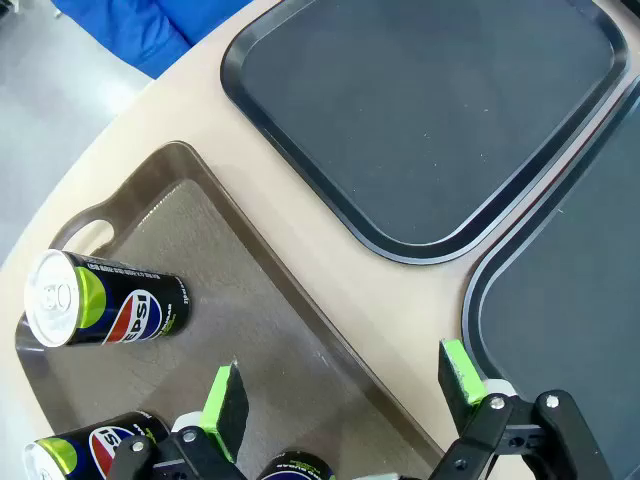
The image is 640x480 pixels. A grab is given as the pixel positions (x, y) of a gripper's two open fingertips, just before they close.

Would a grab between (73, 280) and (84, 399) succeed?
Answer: No

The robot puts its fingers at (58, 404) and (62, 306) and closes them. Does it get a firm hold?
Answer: No

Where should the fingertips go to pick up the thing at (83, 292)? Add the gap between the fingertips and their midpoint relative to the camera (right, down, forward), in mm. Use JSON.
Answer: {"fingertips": [[87, 238], [89, 361]], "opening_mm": 71, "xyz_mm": [-133, 32, 176]}

